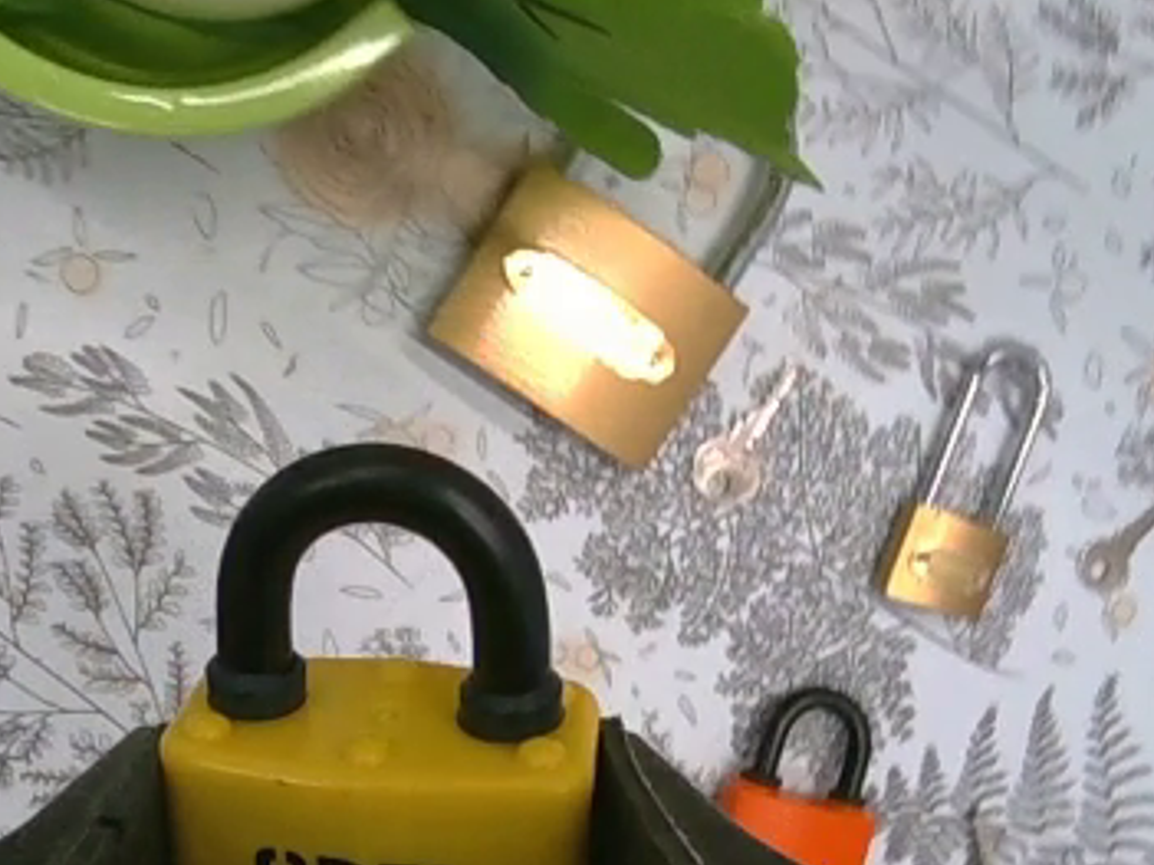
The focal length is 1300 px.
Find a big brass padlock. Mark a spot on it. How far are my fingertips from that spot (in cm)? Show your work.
Where the fingertips would meet: pixel (390, 756), depth ≈ 14.9 cm
Big brass padlock: pixel (590, 317), depth ≈ 31.6 cm
Forward = object depth − fingertip depth = 31.6 − 14.9 = 16.7 cm
Right of the fingertips ≈ 4.7 cm
Down from the fingertips ≈ -8.6 cm
Distance = √(forward² + right² + down²) = √(16.7² + 4.7² + (-8.6)²) = 19.4 cm
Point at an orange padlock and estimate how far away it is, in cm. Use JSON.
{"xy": [797, 790], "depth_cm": 36.5}
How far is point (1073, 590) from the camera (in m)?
0.36
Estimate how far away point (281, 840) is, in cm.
12.6
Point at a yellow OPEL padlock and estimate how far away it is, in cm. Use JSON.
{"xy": [386, 853], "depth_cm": 12.5}
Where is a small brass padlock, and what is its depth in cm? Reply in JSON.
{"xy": [951, 527], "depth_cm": 34.4}
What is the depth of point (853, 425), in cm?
34.5
